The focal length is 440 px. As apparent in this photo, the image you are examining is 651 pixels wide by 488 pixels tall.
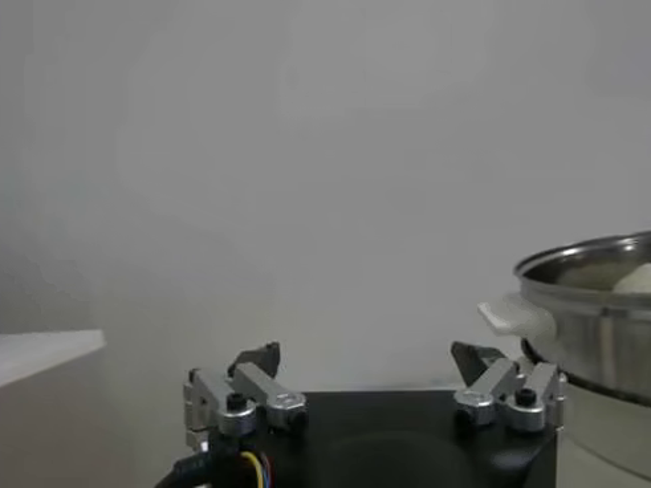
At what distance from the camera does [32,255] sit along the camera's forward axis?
718 millimetres

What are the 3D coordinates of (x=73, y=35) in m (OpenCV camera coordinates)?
(-0.380, -0.315, 0.672)

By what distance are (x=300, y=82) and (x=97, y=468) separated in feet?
2.41

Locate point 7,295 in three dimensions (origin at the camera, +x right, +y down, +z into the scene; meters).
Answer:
(-0.521, 0.084, 0.729)

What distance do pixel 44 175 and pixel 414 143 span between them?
0.58 meters

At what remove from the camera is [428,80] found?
64.0 cm

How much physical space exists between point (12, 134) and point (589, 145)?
34.91 inches

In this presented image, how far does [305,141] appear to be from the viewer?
0.66m

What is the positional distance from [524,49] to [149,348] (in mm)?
745

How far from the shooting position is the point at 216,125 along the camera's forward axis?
672 mm

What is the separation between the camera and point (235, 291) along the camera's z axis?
0.70 metres

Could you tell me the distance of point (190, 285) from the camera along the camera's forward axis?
27.81 inches

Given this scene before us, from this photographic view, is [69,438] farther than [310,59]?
Yes

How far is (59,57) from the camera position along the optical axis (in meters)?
0.68

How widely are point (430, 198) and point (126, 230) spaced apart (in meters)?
0.48

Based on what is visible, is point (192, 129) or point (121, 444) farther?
point (121, 444)

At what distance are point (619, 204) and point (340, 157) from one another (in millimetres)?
434

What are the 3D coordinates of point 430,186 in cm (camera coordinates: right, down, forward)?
(16.0, -8.8, 65.9)

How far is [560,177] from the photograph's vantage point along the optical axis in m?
0.64

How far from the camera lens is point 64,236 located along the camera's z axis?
2.331 ft
